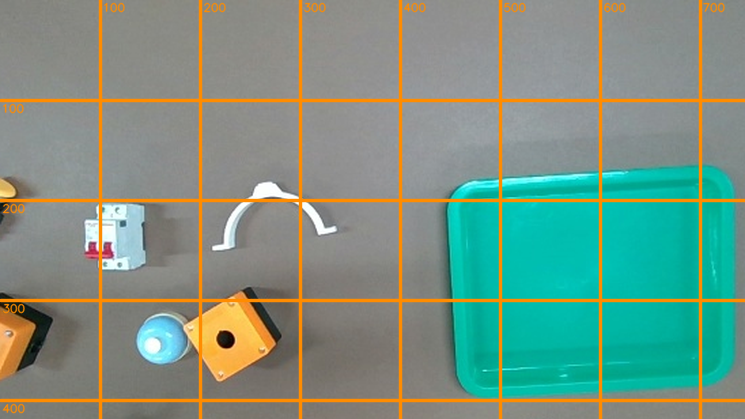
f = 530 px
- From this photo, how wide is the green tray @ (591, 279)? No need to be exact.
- Close to 33 centimeters.
